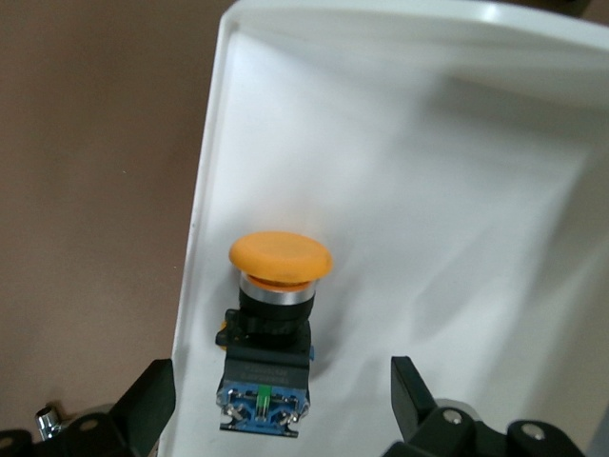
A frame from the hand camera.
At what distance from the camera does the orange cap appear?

roughly 0.130 m

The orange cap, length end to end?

roughly 0.038 m

